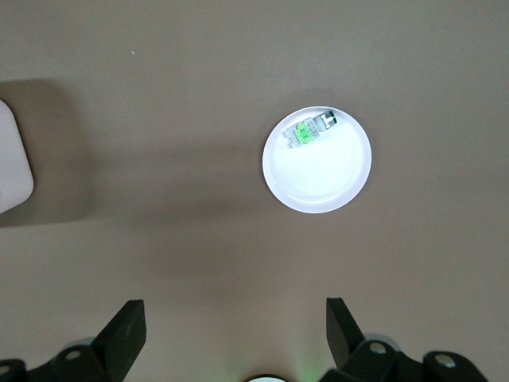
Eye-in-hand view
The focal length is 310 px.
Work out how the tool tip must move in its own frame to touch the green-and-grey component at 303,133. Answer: right by 90 millimetres, up by 115 millimetres and forward by 349 millimetres
